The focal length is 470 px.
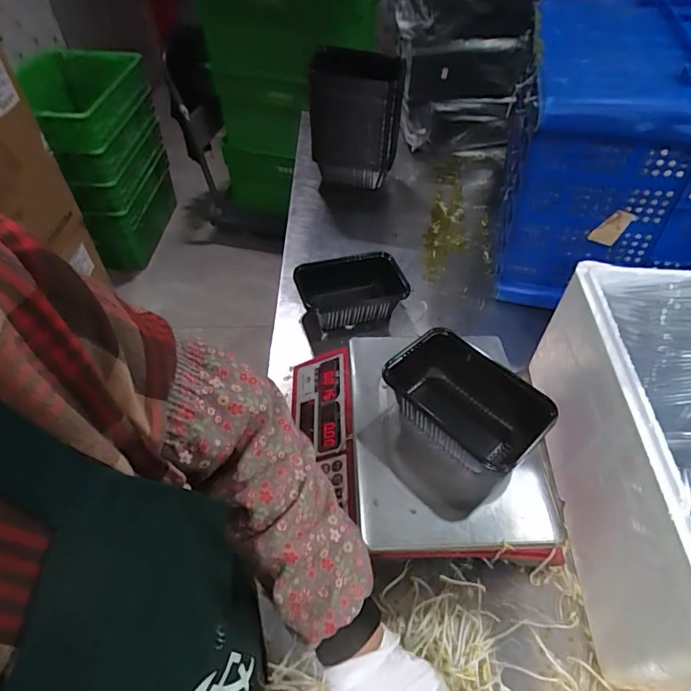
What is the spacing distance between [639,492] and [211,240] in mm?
2042

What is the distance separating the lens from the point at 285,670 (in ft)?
1.626

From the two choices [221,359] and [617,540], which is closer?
[221,359]

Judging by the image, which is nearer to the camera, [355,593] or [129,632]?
[129,632]

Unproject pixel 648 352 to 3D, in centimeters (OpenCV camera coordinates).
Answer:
(32.1, 0.7, 49.9)

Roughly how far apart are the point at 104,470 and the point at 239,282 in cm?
198.6

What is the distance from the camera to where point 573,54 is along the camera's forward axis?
0.754 meters

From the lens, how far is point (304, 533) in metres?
0.385

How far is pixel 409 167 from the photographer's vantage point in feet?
4.131

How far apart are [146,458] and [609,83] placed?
29.24 inches

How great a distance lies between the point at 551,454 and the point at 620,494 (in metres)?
0.174

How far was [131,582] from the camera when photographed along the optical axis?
0.832 feet

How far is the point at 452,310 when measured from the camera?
89.9 centimetres

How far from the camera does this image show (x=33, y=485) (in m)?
0.224

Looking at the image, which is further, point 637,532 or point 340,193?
point 340,193

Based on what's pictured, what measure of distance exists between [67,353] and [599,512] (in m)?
0.543

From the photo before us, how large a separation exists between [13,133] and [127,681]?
128.9 cm

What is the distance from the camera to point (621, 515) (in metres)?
0.487

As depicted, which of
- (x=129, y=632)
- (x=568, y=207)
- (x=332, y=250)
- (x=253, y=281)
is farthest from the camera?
(x=253, y=281)

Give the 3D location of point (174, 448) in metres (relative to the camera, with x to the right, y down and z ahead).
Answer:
(-0.119, 0.072, 0.330)

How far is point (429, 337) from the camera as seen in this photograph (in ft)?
1.985

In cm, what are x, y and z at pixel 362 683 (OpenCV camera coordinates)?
(1.4, 26.8, 37.5)

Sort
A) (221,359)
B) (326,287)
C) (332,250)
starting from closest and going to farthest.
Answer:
1. (221,359)
2. (326,287)
3. (332,250)
